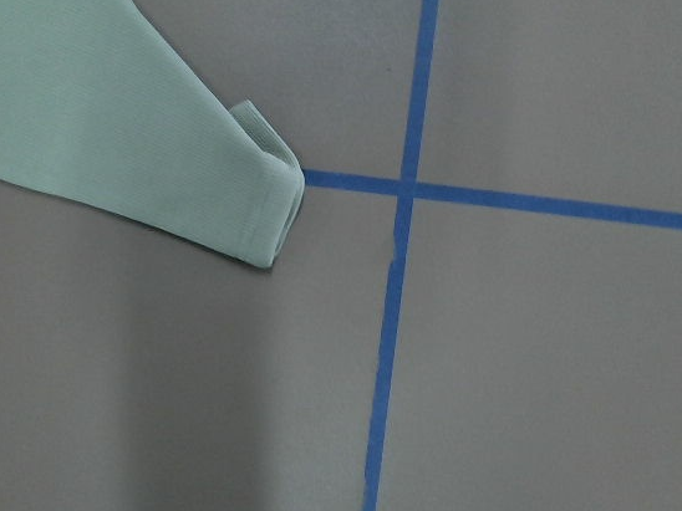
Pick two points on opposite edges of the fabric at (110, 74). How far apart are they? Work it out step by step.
True span ≈ 12.6 cm
Opposite edges: (69, 198), (134, 6)
Span in pixels = sqrt((134 - 69)^2 + (198 - 6)^2) = 203 px
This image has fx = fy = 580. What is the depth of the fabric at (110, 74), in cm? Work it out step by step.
Depth = focal length * true span / span in pixels = 580 * 12.6 / 203 = 36.0 cm
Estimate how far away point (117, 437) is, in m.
0.372
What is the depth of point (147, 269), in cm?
36.9
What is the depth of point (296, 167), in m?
0.351
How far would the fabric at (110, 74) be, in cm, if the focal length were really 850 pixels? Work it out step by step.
Depth = focal length * true span / span in pixels = 850 * 12.6 / 203 = 52.8 cm
